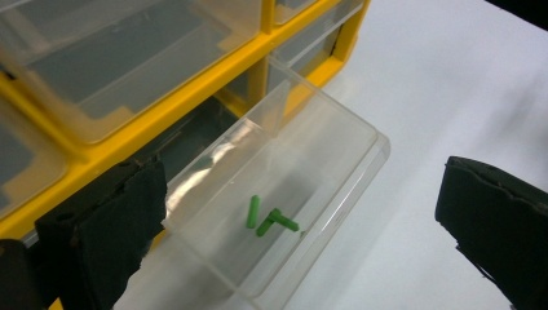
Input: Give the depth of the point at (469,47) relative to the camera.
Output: ~37.2 cm
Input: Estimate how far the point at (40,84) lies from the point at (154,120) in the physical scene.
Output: ~4.9 cm
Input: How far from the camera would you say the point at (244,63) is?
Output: ~16.5 cm
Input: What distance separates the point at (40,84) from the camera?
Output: ~9.0 cm
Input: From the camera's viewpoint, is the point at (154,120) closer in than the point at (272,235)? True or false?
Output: True
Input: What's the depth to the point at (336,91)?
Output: ~31.2 cm
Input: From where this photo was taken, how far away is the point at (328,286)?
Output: ~21.9 cm
